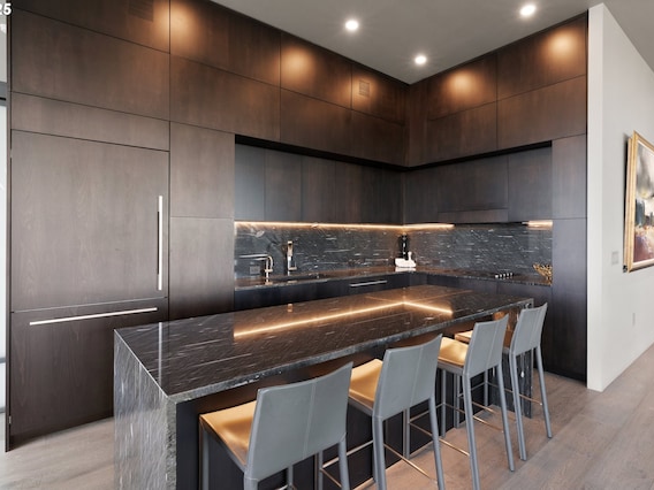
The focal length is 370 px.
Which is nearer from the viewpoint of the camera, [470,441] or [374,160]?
[470,441]

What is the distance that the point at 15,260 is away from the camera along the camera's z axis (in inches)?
94.3

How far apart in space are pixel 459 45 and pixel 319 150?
1853 mm

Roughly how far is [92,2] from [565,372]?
4.94 metres

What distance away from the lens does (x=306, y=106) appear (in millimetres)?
3881

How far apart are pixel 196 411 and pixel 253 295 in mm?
2076

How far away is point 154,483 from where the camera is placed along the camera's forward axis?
48.3 inches

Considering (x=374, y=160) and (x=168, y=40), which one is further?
(x=374, y=160)

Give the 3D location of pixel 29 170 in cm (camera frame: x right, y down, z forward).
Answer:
(-195, -49, 244)

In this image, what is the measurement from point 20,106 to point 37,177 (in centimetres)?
46

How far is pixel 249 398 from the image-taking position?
5.09ft

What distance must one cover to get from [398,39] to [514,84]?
1.29 m

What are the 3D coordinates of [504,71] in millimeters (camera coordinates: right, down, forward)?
(1892, -1842, 3947)

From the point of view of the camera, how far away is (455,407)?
2.49 m

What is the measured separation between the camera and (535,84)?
368cm

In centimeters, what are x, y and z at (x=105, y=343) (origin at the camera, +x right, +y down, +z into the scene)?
(-162, 72, 271)

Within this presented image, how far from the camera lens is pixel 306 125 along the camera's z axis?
153 inches

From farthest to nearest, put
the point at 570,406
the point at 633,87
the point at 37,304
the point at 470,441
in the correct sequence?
1. the point at 633,87
2. the point at 570,406
3. the point at 37,304
4. the point at 470,441

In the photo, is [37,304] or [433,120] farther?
[433,120]

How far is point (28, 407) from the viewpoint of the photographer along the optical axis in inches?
97.0

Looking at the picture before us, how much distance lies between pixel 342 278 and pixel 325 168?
1.33 meters

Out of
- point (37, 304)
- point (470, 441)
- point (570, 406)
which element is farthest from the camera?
point (570, 406)

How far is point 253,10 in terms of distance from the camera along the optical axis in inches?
131
